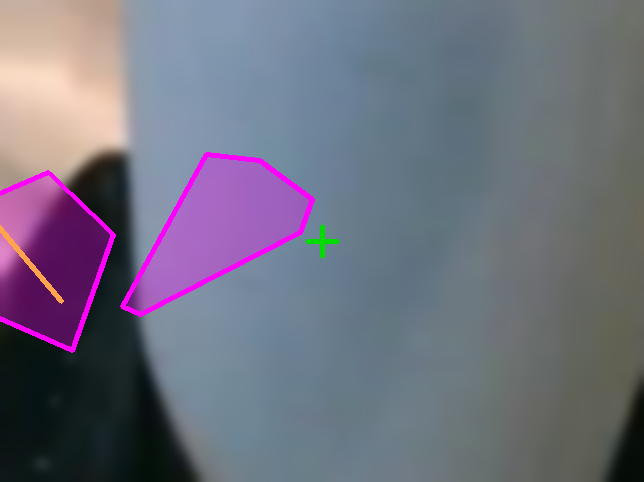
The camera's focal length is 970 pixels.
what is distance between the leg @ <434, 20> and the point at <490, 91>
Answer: 0.005 meters
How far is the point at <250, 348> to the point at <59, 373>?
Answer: 0.013 meters
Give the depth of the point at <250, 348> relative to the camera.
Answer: 0.064 meters
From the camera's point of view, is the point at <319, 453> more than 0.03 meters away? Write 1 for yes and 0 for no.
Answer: 1
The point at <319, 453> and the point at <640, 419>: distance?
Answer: 0.026 meters
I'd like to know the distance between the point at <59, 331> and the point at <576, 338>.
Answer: 0.035 meters
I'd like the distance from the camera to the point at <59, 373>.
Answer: 0.064 meters
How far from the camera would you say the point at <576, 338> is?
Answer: 0.064 meters
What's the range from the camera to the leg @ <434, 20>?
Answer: 0.049 meters
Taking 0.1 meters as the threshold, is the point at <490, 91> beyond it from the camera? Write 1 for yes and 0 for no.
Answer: 0
